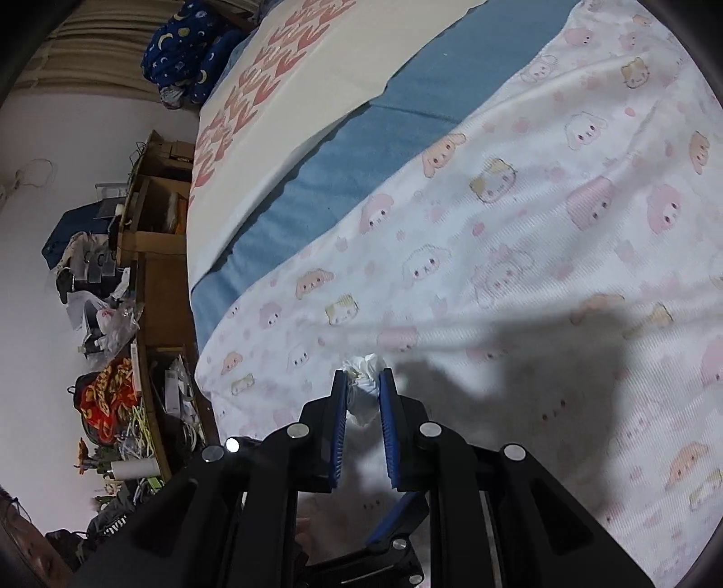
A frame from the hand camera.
**Point [332, 350] vs the cartoon-print blanket @ [520, 253]: is the first one nearer the camera? Answer yes or no. If something is missing from the image, reply "skip".**
no

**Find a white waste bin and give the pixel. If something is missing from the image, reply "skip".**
skip

**Find any bed sheet and give the pixel. If something is missing from the image, reply "skip".**
[362, 149]

**How far into the scene is the plain blue sheet @ [344, 181], counting from the camera, in cm? If something is missing from the image, reply "skip".**
Estimated at 26.2 cm.

